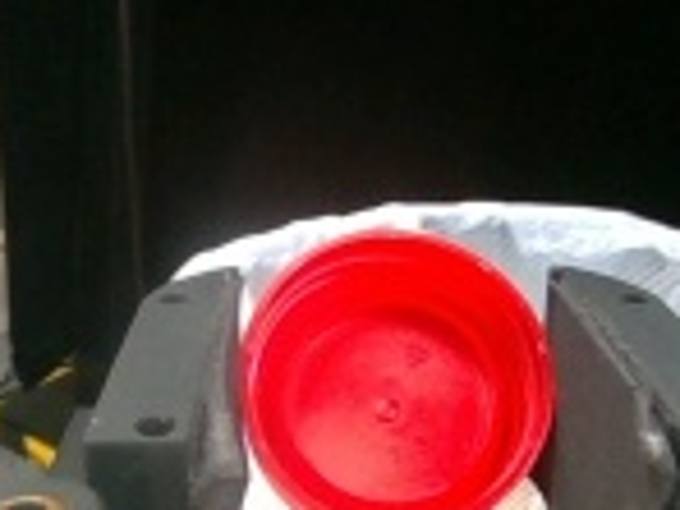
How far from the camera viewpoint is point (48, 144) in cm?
156.3

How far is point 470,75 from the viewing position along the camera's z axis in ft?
4.786

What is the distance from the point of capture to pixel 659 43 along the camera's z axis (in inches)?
51.23

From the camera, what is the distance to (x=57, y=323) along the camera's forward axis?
1.732 meters

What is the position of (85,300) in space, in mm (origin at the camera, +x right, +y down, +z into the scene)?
(-456, 83, 1763)

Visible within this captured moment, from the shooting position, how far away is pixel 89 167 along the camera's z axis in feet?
5.402

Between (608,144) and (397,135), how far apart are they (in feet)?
1.082

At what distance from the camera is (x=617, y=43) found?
1330 millimetres

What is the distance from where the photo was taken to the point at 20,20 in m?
1.437

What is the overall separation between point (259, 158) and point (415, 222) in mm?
1381

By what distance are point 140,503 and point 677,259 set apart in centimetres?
29.8

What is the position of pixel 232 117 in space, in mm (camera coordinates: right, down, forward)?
(-186, -235, 1713)

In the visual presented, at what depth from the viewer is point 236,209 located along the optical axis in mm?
1757

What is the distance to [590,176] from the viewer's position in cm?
140.0

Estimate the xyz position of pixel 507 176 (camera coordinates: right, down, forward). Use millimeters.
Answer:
(242, -112, 1469)

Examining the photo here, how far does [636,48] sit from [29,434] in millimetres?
1177
